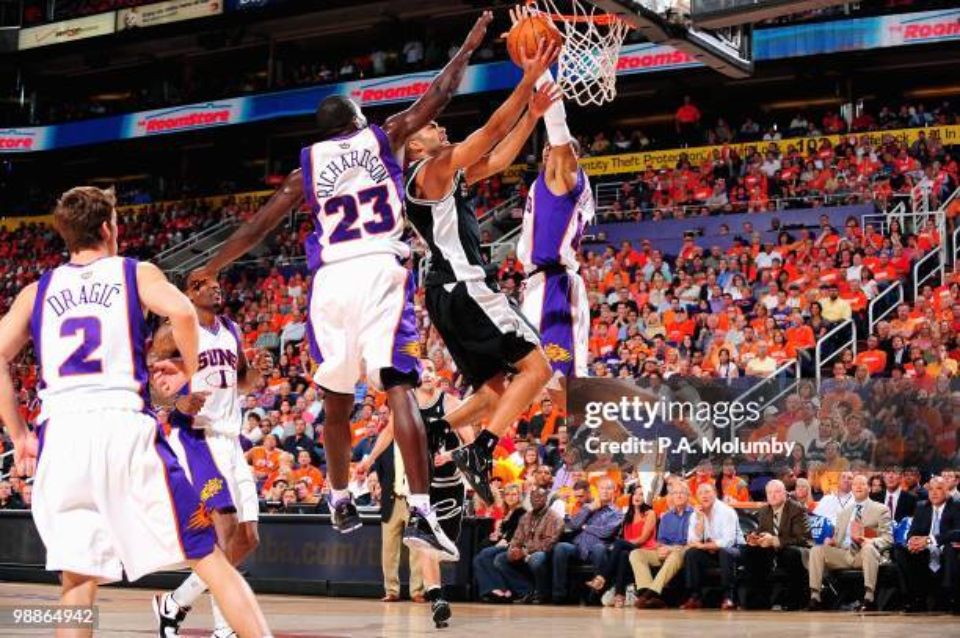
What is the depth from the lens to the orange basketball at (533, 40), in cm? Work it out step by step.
Edges: (509, 55), (557, 28)
Actual span across the line of sight ≈ 30.2 cm
Apparent span = √((557 − 509)² + (55 − 28)²) = 55 px
Focal length ≈ 1300 px
Depth = focal length × actual span / apparent span = 1300 × 30.2 / 55 = 713.8 cm
